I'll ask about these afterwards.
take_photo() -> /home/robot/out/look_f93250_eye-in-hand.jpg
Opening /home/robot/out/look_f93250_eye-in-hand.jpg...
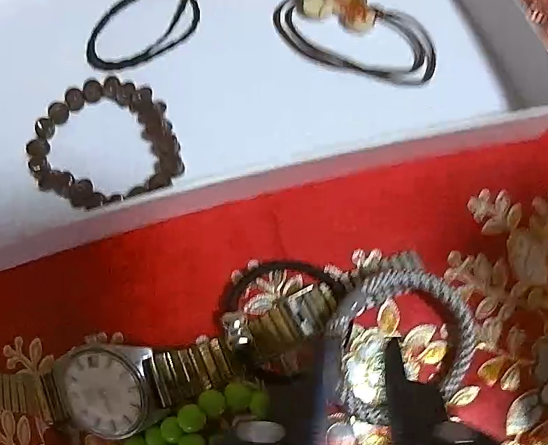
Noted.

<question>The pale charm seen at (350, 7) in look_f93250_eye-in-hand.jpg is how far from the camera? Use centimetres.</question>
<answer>Roughly 19.8 centimetres</answer>
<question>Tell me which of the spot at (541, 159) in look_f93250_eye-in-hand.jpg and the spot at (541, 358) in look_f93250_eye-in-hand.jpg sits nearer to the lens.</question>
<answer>The spot at (541, 358) in look_f93250_eye-in-hand.jpg</answer>
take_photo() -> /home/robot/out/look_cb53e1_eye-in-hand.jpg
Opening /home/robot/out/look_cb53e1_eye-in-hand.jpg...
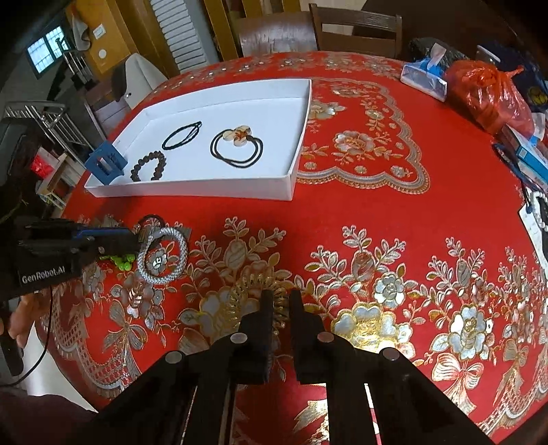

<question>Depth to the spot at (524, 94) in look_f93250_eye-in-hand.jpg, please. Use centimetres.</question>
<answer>Roughly 18.5 centimetres</answer>
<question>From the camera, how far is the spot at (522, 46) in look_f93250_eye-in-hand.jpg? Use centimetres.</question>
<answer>Roughly 17.9 centimetres</answer>
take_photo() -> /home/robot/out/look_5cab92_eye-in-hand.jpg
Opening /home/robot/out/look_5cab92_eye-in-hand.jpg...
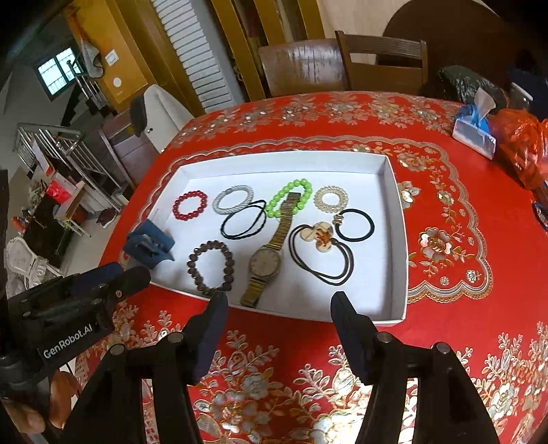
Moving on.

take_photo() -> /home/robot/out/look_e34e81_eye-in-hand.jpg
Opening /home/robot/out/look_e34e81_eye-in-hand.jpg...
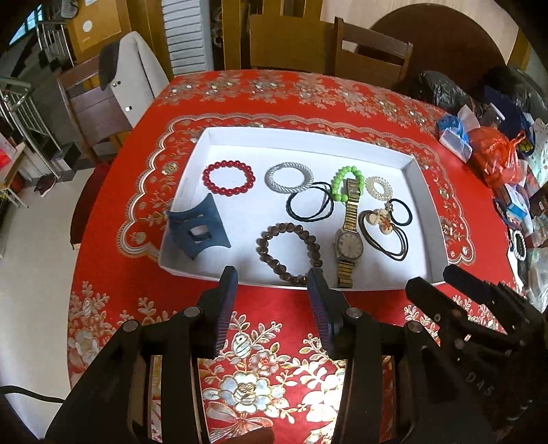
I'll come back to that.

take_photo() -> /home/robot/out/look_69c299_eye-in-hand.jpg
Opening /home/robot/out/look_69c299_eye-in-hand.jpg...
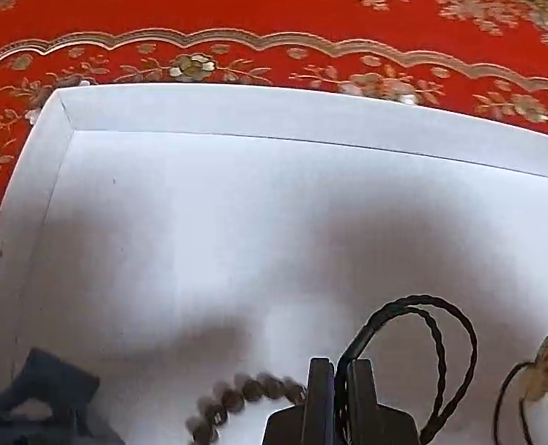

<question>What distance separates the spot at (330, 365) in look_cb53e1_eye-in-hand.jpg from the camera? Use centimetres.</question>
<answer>Roughly 6.1 centimetres</answer>
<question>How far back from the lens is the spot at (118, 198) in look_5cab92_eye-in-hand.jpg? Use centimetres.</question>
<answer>Roughly 177.1 centimetres</answer>
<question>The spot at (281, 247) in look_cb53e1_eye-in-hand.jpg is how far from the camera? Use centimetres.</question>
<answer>Roughly 17.1 centimetres</answer>
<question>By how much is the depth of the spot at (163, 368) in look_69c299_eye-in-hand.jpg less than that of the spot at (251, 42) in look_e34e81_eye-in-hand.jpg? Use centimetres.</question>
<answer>47.5 centimetres</answer>
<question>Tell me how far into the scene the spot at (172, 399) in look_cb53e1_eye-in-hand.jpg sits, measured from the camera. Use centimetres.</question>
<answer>Roughly 4.3 centimetres</answer>
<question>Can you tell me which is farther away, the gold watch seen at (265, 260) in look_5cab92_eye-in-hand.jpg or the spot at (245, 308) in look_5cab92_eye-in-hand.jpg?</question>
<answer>The gold watch seen at (265, 260) in look_5cab92_eye-in-hand.jpg</answer>
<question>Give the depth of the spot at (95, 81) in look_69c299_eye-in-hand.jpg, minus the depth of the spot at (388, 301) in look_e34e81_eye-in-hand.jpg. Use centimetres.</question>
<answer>5.6 centimetres</answer>
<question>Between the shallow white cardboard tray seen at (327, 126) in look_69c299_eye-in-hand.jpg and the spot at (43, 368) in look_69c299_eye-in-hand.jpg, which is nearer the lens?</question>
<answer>The spot at (43, 368) in look_69c299_eye-in-hand.jpg</answer>
